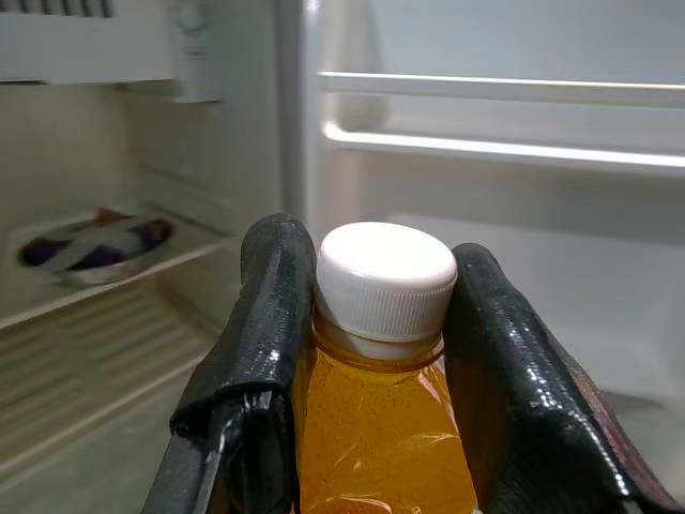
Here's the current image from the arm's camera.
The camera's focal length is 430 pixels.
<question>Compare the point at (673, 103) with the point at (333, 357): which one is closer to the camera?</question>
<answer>point at (333, 357)</answer>
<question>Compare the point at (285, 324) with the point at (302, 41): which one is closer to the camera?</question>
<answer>point at (285, 324)</answer>
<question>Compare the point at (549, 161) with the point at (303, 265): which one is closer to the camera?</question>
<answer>point at (303, 265)</answer>
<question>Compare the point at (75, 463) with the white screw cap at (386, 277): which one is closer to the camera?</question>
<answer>white screw cap at (386, 277)</answer>
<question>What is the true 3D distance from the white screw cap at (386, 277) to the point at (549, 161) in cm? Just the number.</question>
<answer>26.9</answer>
